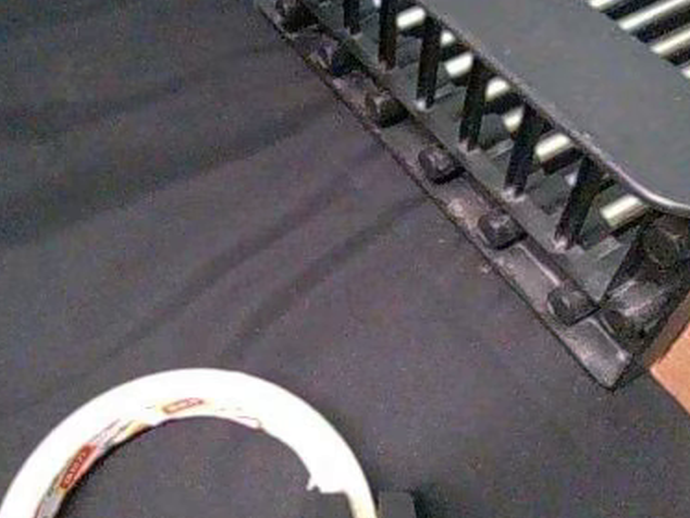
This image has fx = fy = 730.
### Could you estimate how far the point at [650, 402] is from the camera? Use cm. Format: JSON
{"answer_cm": 19.9}

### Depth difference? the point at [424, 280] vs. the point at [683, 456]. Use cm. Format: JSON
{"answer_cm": 3.3}

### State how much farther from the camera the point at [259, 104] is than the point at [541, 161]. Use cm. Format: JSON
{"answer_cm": 3.7}

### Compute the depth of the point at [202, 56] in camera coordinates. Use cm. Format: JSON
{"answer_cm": 28.8}

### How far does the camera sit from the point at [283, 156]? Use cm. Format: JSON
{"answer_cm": 25.6}

